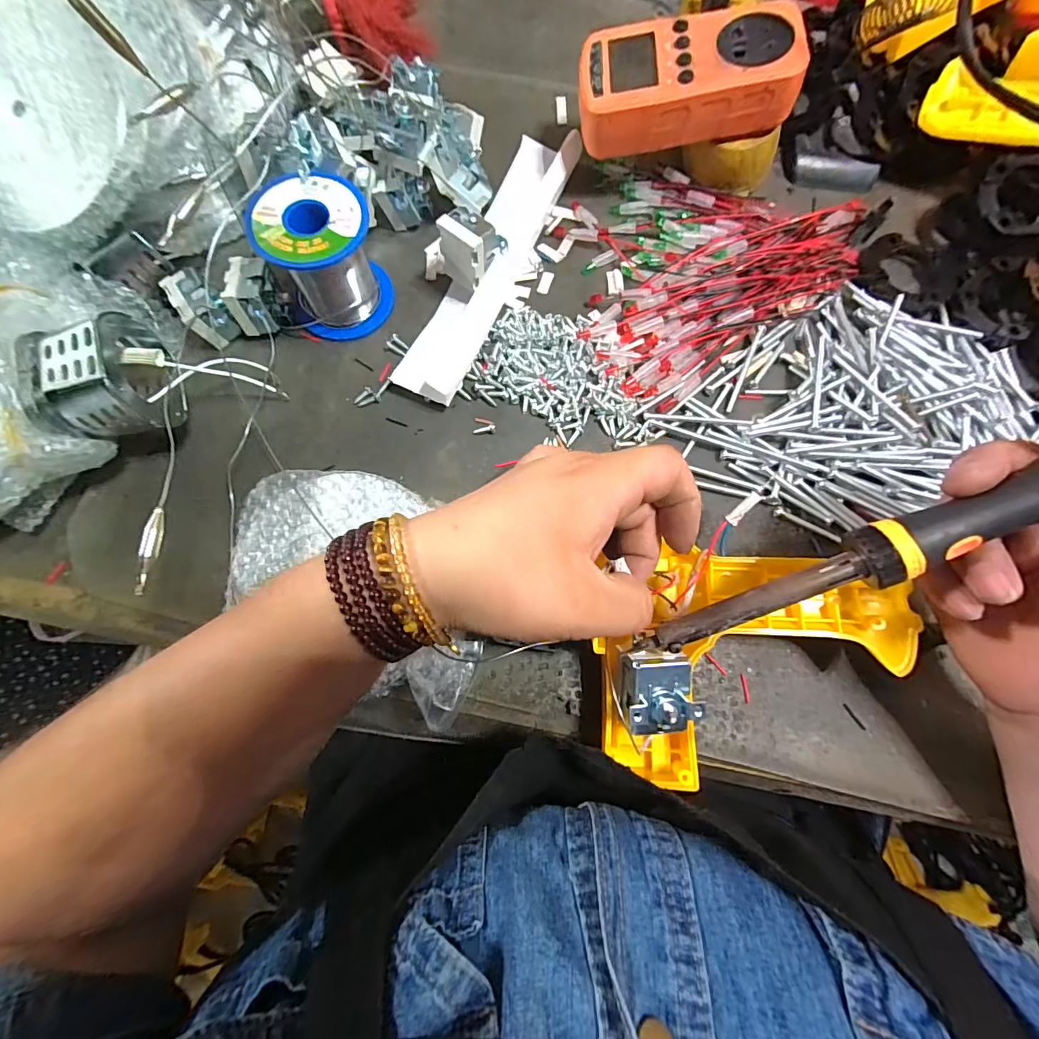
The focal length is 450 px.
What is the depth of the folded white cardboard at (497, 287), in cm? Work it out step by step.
Opposite edges: (572, 129), (414, 394)
Physical size: about 20.7 cm
Size in pixels = sqrt((572 - 414)^2 + (394 - 129)^2) = 309 px
Distance = focal length * physical size / size in pixels = 450 * 20.7 / 309 = 30.1 cm
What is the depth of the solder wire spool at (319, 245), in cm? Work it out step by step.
Opposite edges: (292, 174), (346, 341)
Physical size: about 10.8 cm
Size in pixels = sqrt((346 - 292)^2 + (341 - 174)^2) = 176 px
Distance = focal length * physical size / size in pixels = 450 * 10.8 / 176 = 27.6 cm
